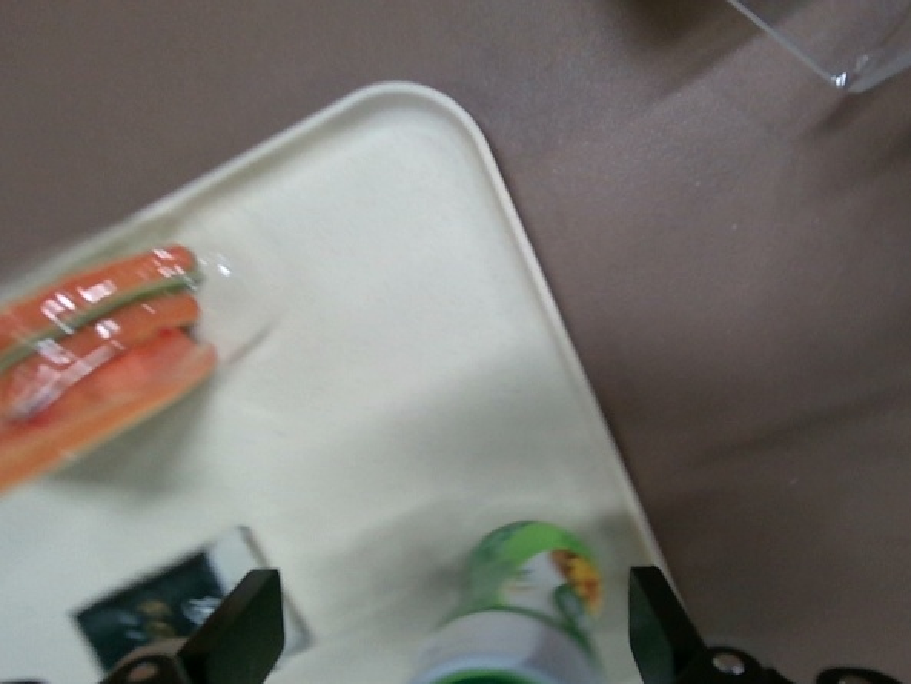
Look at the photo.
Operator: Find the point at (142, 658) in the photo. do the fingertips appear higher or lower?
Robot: higher
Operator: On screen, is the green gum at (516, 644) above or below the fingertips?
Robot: below
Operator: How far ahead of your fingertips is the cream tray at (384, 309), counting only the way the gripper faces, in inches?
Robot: 2.8 inches
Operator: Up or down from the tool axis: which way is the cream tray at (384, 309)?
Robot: up
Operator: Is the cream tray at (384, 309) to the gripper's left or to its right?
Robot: left
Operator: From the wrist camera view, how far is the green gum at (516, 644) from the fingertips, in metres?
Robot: 0.022 metres
